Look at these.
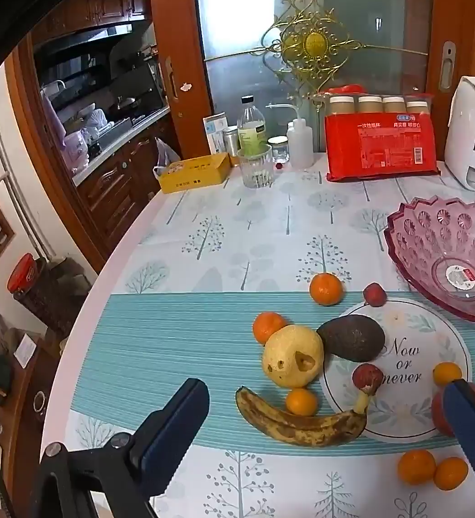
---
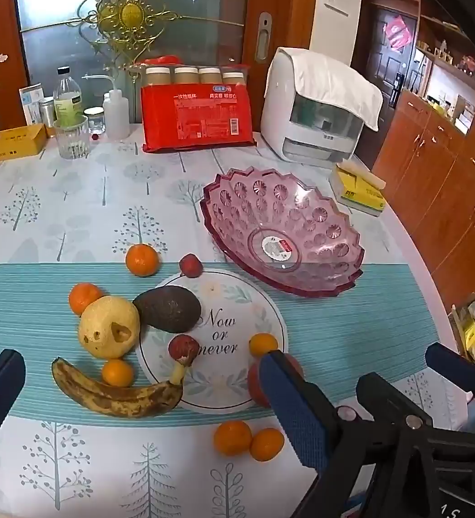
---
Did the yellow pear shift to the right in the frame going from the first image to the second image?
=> No.
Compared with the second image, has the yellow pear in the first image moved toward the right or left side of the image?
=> Right.
